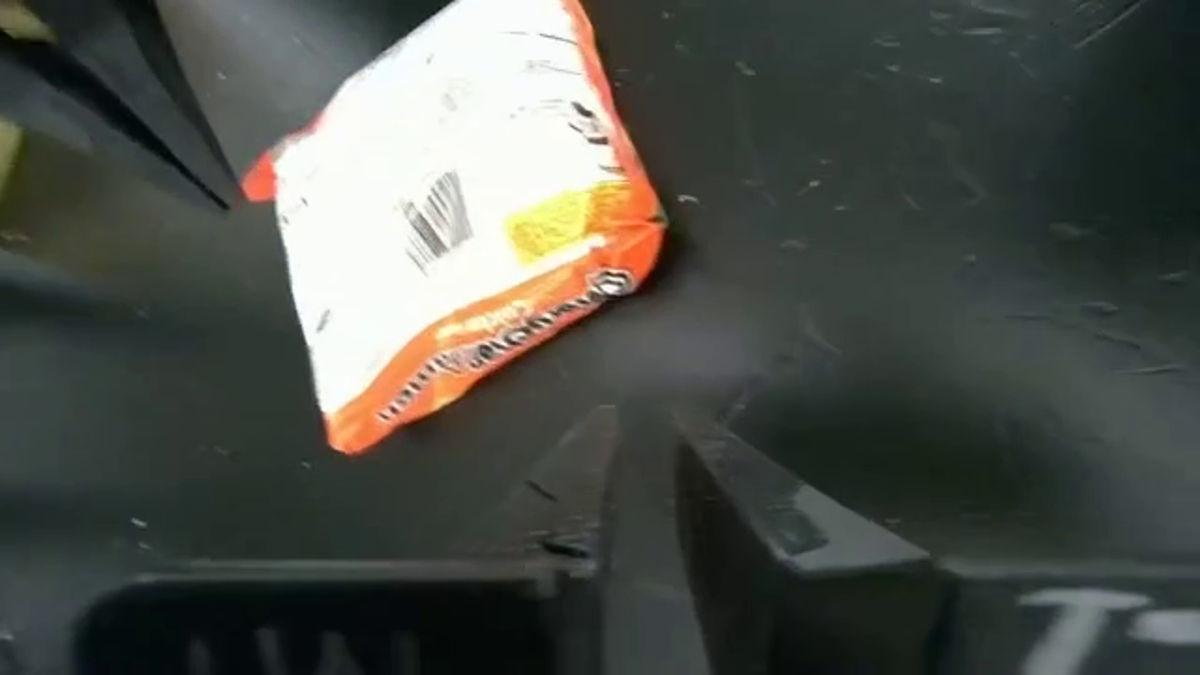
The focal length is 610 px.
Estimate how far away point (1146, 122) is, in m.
0.137
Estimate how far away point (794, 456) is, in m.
0.161
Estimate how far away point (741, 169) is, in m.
0.173
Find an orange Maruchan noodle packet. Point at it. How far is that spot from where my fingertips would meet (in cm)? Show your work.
Where the fingertips would meet: at (653, 439), depth: about 10.9 cm
Orange Maruchan noodle packet: at (460, 190), depth: about 16.7 cm
Forward = object depth - fingertip depth = 16.7 - 10.9 = 5.8 cm
Right of the fingertips: about -4.7 cm
Down from the fingertips: about -5.8 cm
Total distance = sqrt(forward^2 + right^2 + down^2) = sqrt(5.8^2 + (-4.7)^2 + (-5.8)^2) = 9.5 cm
